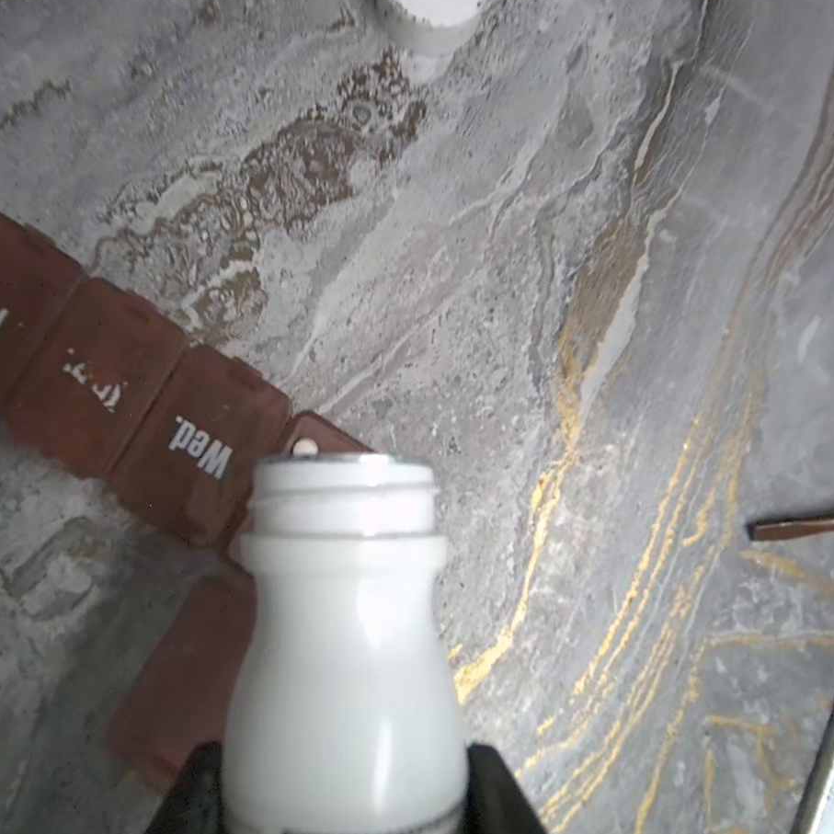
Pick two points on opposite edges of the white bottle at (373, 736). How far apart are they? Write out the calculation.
True size ~ 3.1 cm
Opposite edges: (224, 736), (464, 736)
Size in pixels = 464 - 224 = 240 px
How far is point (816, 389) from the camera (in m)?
0.179
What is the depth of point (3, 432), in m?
0.161
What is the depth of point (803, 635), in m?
0.170
